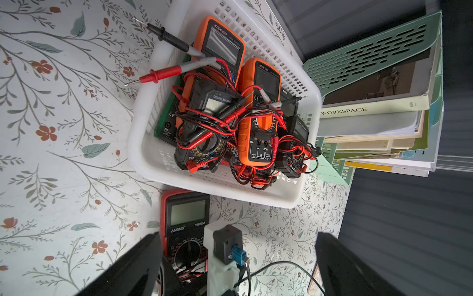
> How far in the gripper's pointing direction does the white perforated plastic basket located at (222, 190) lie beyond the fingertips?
127 mm
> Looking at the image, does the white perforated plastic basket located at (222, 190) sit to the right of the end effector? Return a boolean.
false
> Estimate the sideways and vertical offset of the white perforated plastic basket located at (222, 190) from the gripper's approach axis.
left by 19 mm / down by 74 mm
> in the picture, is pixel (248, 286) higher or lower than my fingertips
lower
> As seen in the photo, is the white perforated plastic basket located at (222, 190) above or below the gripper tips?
above
